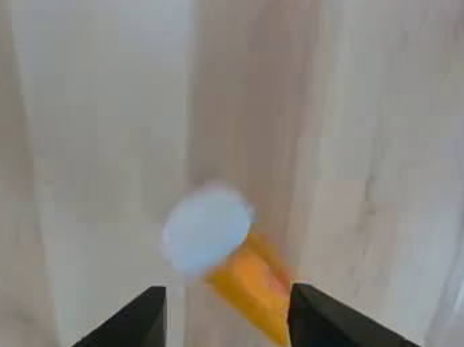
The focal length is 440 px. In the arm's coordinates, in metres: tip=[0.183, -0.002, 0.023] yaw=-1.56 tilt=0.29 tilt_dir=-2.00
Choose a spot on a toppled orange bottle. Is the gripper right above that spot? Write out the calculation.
Toppled orange bottle: pixel (248, 284)
Going straight down, the gripper lands at: (196, 245)
Error right in the picture ≈ 0.017 m
Error up in the picture ≈ -0.016 m
Picture right, in the arm's axes = (cos(yaw), sin(yaw)) = (cos(-1.56), sin(-1.56)) = (0.011, -1.000)
Picture up, in the arm's axes = (-sin(yaw), cos(yaw)) = (1.000, 0.011)
Move = error right × picture right + error up × picture up = 0.017 × (0.011, -1.000) + (-0.016) × (1.000, 0.011) = (-0.016, -0.017) m
New position = tip + move = (0.183, -0.002) + (-0.016, -0.017) = (0.167, -0.019) m
Distance to move = √((-0.016)² + (-0.017)²) = 0.023 m
Lined up (within 0.02 m)? 0.023 ≥ 0.02, so no
